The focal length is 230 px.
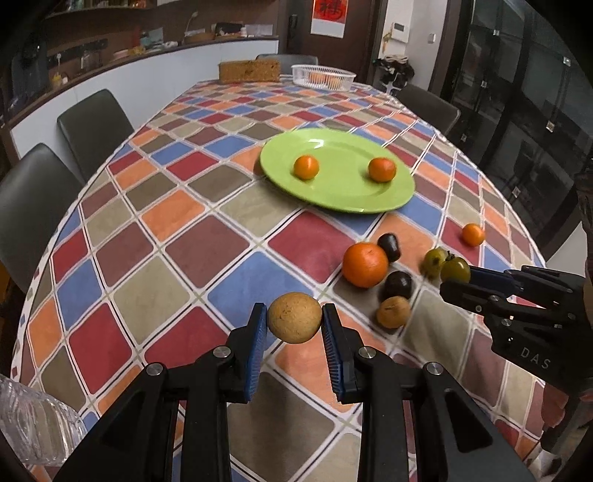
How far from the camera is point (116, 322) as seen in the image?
154mm

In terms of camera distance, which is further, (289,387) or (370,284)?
(370,284)

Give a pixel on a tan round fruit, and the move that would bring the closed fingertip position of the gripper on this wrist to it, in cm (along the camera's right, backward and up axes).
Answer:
(295,322), offset (0.1, 2.4, 0.1)

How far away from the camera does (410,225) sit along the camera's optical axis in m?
0.254

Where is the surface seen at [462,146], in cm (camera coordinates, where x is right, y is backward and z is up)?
(131.6, -127.6, 82.6)

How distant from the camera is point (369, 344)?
165 millimetres

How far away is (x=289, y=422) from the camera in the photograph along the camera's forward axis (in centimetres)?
12.6

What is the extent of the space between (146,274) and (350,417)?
216 mm

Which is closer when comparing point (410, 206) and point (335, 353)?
point (335, 353)

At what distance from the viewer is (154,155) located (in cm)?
32.7

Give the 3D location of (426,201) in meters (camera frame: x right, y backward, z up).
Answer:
(0.198, -0.293, 0.076)

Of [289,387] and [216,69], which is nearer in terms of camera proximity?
[289,387]

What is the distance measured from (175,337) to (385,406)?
0.532ft

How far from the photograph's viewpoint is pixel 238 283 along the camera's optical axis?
192 mm

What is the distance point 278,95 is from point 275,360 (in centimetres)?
70.7

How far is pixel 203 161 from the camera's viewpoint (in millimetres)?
312

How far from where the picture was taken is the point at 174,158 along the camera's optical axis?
1.046ft

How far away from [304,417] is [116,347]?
165 millimetres
